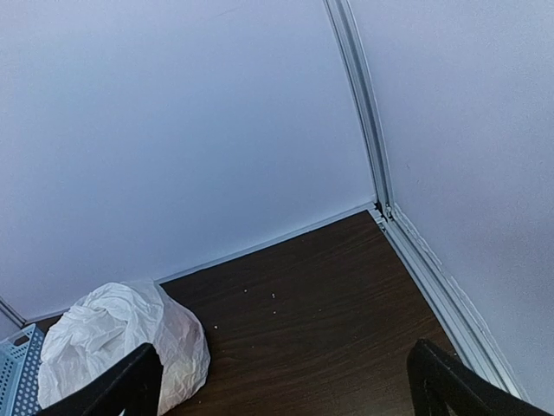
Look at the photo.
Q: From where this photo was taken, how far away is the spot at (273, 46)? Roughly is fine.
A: ~43 cm
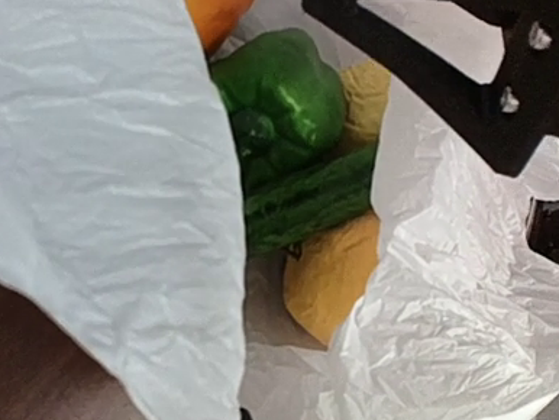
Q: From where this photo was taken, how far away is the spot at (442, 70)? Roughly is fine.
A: ~13 cm
